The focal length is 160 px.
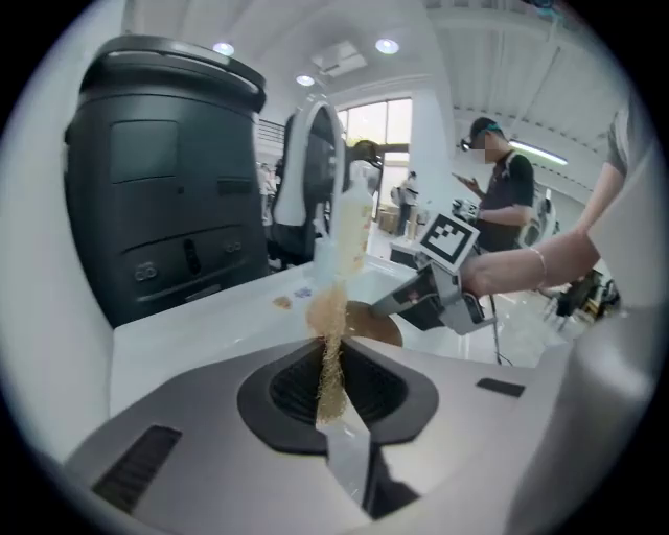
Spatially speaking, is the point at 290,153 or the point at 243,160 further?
the point at 243,160

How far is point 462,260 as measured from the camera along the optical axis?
15.6 cm

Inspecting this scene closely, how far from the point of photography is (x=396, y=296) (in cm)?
21.3

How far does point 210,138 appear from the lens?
0.255m

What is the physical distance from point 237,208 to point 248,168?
12.1 centimetres

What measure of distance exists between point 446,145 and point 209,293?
5075 millimetres

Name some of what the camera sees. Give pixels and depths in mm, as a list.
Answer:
- sponge [329,345]: 98 mm
- bowl [373,325]: 247 mm

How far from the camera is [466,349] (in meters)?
0.276

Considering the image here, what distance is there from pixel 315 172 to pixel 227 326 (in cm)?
70.8

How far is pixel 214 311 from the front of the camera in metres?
0.241

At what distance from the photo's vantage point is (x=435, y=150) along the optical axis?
10.259ft

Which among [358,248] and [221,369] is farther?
[358,248]

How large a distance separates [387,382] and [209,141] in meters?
0.503

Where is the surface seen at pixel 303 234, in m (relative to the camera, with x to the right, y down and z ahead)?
(-0.149, -0.147, 0.797)

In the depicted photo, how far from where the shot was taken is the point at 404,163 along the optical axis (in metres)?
4.058

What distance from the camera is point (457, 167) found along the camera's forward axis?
9.591 feet

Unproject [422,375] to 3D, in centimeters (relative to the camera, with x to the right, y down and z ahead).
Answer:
(4.0, 5.0, 5.5)

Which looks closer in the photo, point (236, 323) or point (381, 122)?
point (236, 323)
